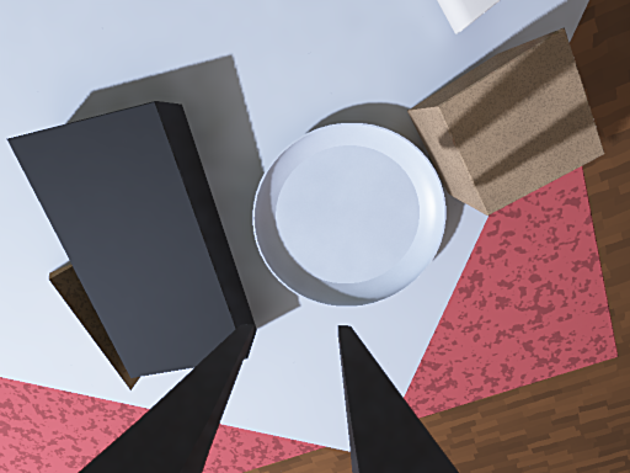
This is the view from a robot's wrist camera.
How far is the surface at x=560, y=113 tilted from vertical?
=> Around 90 deg
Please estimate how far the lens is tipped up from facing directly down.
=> Around 20 deg
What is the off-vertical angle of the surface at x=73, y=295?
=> Around 0 deg
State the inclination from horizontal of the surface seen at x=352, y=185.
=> Around 0 deg
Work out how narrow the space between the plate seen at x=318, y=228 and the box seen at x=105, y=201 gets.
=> Around 2.9 centimetres
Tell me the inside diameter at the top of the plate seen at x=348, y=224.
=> Around 14.6 centimetres
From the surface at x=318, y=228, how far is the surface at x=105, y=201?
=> Around 15.5 centimetres
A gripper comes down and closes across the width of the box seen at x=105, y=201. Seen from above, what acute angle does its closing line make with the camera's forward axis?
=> Around 78 deg
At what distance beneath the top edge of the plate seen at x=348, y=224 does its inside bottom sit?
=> Around 1.3 centimetres
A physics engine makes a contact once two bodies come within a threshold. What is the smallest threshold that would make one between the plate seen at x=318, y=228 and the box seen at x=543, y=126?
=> Around 0.5 centimetres
